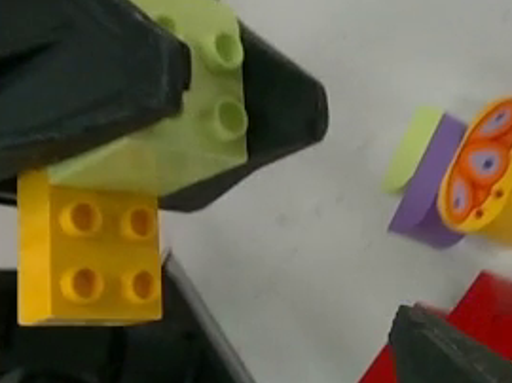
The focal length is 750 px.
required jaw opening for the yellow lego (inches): 1.4
